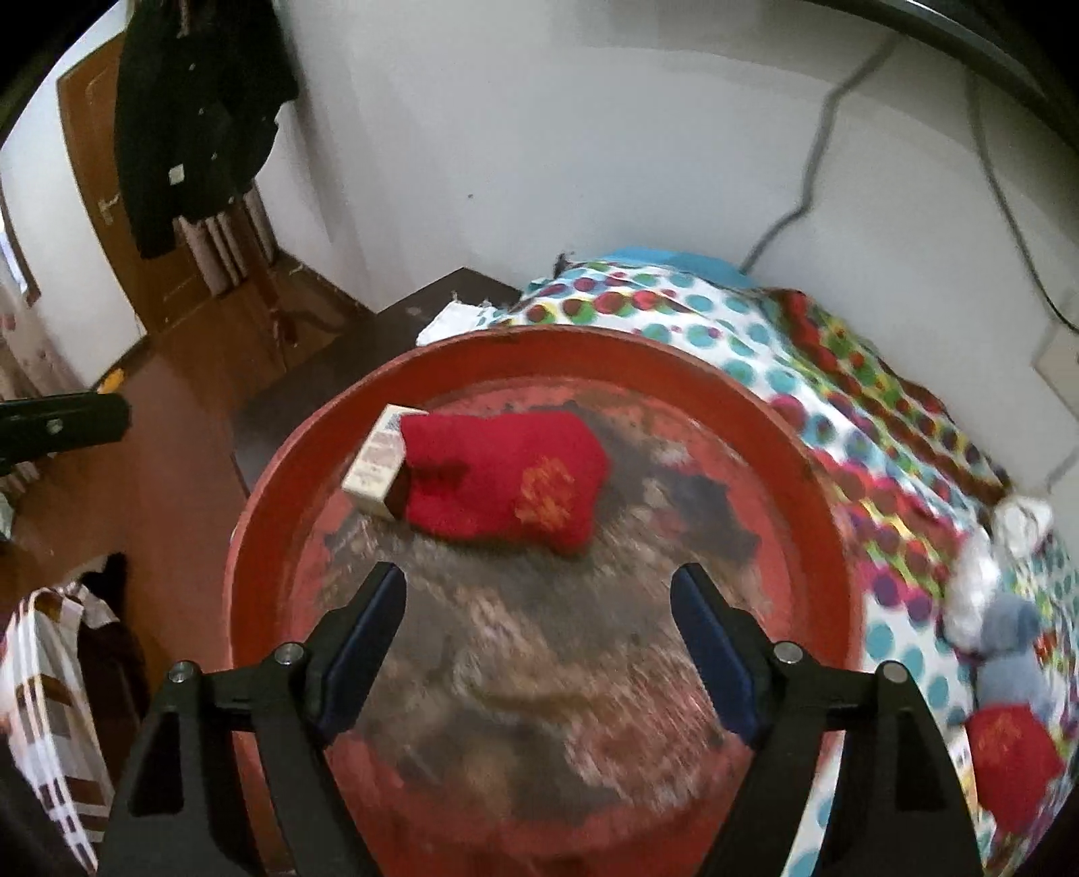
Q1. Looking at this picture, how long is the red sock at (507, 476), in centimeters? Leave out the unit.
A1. 10.4

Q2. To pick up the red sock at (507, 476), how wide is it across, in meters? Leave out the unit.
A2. 0.060

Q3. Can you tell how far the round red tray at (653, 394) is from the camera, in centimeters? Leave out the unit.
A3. 26.8

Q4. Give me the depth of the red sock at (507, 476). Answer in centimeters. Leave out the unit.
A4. 18.6

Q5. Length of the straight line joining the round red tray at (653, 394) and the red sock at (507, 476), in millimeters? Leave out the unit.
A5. 132

